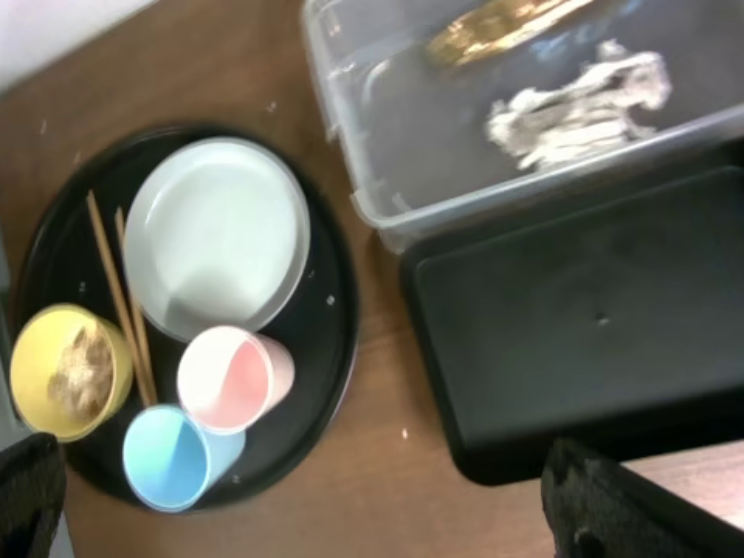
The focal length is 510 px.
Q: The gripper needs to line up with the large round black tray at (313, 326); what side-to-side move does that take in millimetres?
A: From here, 9 millimetres right.
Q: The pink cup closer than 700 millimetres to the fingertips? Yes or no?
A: yes
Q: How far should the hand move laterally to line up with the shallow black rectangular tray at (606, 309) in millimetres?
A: That's 228 millimetres right.
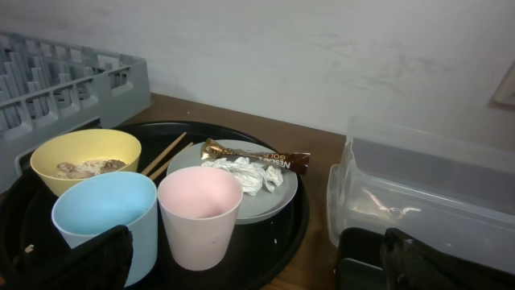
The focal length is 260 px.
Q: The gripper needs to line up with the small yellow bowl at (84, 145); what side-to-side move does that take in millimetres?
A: From here, 242 millimetres left.
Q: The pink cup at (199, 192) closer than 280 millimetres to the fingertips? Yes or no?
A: yes
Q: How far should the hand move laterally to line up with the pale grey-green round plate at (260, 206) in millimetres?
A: That's 5 millimetres right.
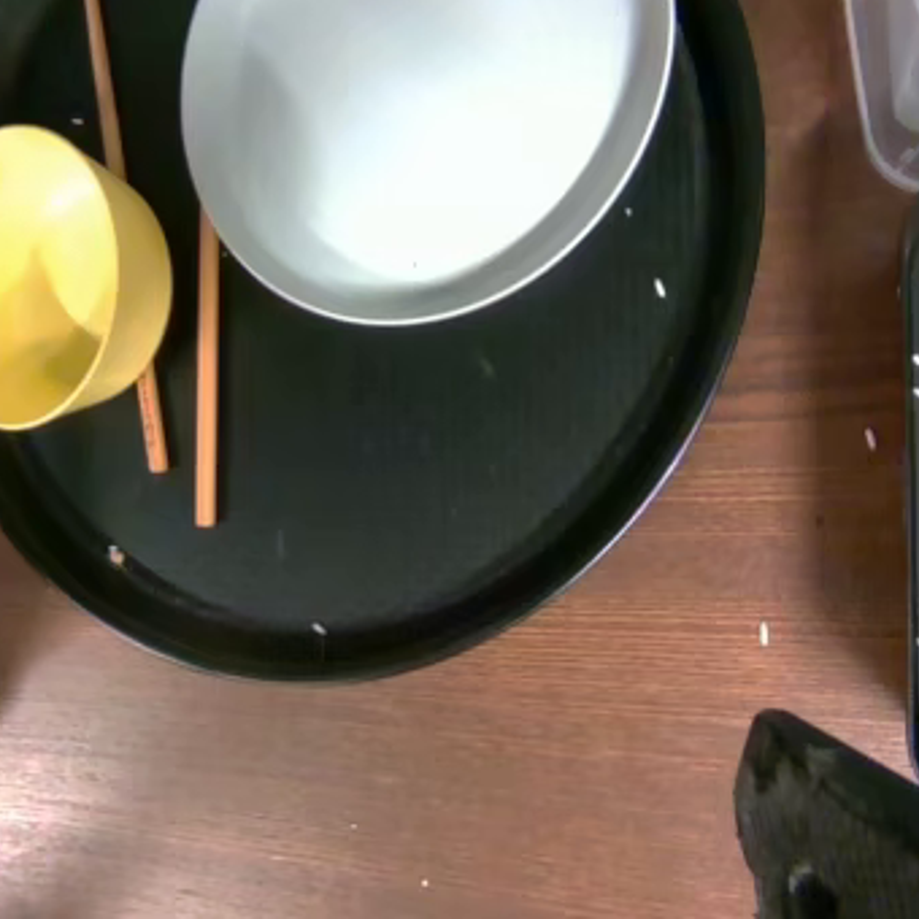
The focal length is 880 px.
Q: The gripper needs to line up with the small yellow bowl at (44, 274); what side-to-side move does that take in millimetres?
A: From here, 138 millimetres left.
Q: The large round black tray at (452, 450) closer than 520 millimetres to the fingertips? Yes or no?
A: yes
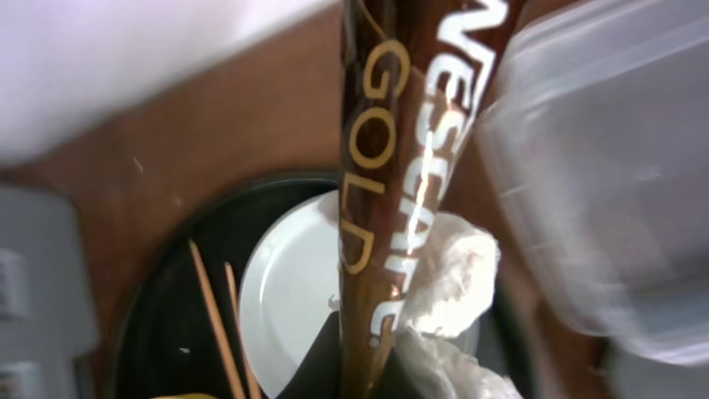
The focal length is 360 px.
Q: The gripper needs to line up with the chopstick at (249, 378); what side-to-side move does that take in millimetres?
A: From here, 88 millimetres left.
